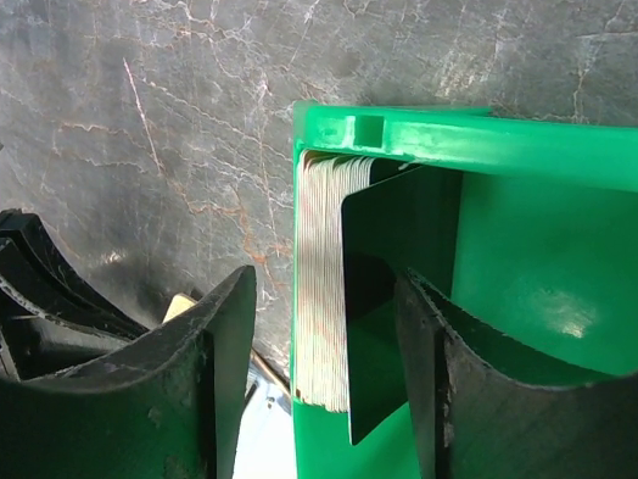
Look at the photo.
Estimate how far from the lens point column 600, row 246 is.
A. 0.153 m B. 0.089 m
A.

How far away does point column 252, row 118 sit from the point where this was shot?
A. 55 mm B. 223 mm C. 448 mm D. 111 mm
B.

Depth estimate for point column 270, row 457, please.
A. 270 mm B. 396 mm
A.

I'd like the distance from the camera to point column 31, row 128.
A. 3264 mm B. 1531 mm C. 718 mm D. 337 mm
D.

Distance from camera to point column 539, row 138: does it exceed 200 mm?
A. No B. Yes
A.

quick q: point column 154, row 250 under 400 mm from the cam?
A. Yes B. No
A.

